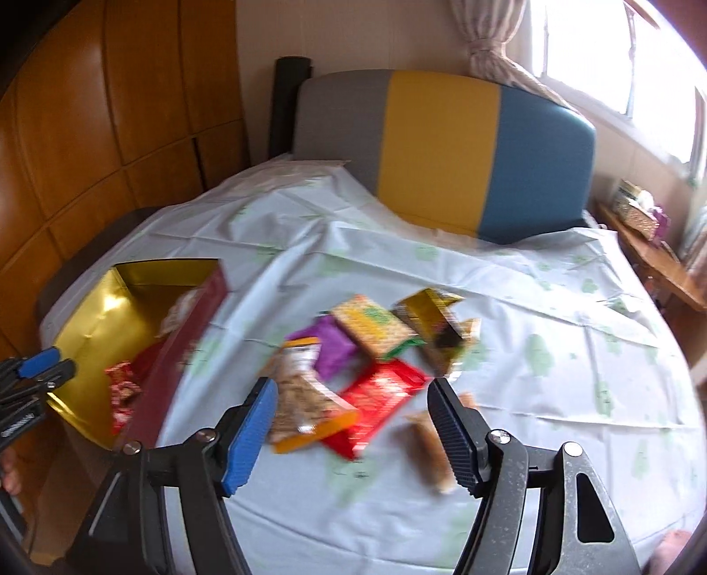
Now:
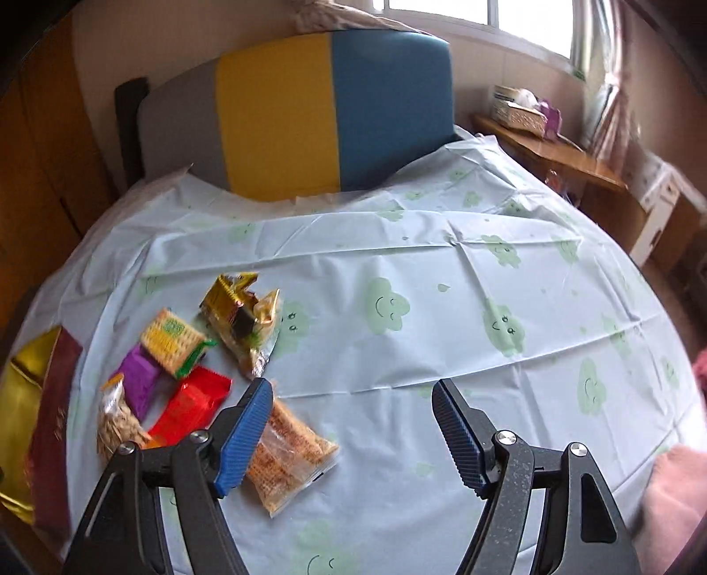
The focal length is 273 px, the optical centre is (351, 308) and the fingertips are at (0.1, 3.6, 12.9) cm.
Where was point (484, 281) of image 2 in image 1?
[598, 360]
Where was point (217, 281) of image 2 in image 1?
[423, 291]
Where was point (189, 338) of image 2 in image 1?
[399, 331]
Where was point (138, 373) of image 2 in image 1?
[332, 343]
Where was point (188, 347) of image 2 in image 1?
[398, 338]
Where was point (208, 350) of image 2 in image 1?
[408, 347]
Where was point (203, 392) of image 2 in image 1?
[402, 380]
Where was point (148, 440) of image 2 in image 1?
[344, 408]
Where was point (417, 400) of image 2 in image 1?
[549, 430]
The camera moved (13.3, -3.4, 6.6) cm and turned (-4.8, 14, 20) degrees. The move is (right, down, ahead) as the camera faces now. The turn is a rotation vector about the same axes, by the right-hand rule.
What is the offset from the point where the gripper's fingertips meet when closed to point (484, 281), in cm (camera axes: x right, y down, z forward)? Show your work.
In image 1: (598, 360)
Lens distortion: too large to triangulate
Depth by eye ≈ 28.4 cm
Right of the camera ≈ 15.3 cm
Down from the camera ≈ -3.1 cm
Offset = (right, down, depth) − fingertips = (15.3, -3.1, 28.4) − (0.1, 3.6, 12.9) = (15.2, -6.7, 15.5) cm
Would closing now pinch that exact spot? no
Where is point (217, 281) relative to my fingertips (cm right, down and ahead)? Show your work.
In image 1: (423, 291)
Lens distortion: too large to triangulate
Depth by eye ≈ 25.9 cm
Right of the camera ≈ -14.1 cm
Down from the camera ≈ -2.9 cm
Offset = (right, down, depth) − fingertips = (-14.1, -2.9, 25.9) − (0.1, 3.6, 12.9) = (-14.2, -6.5, 13.0) cm
Would closing now pinch that exact spot? no
